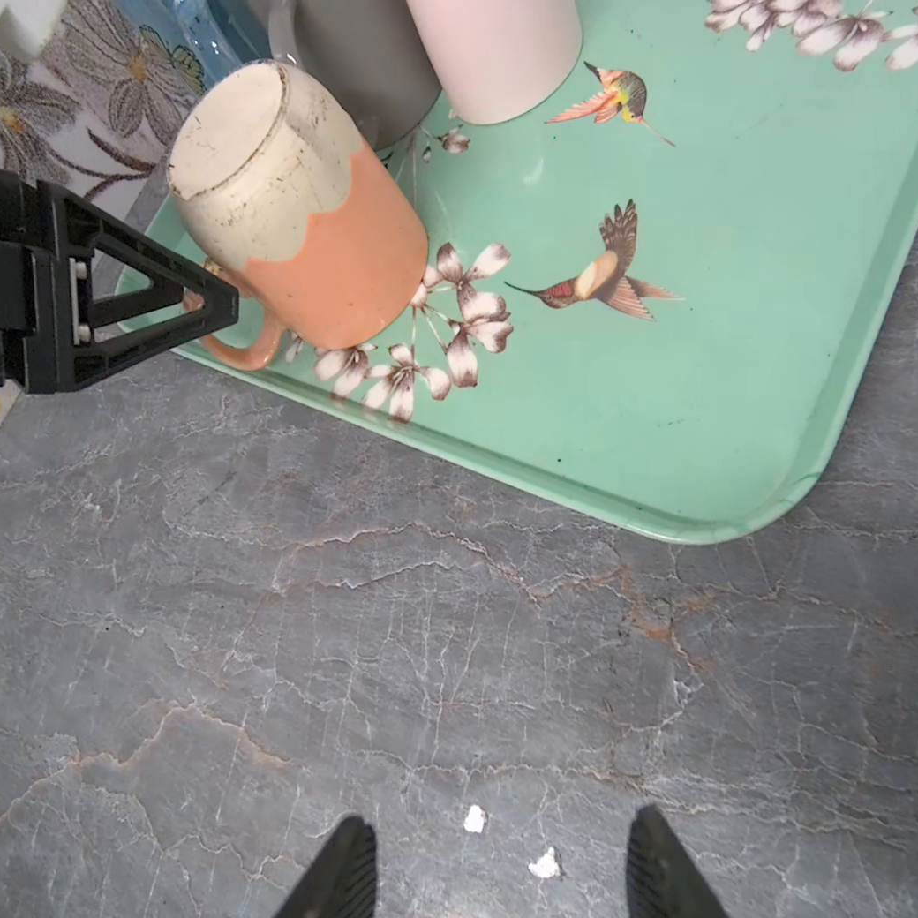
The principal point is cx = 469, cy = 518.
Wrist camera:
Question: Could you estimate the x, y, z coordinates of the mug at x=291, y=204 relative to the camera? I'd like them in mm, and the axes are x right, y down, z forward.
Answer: (-86, -119, 251)

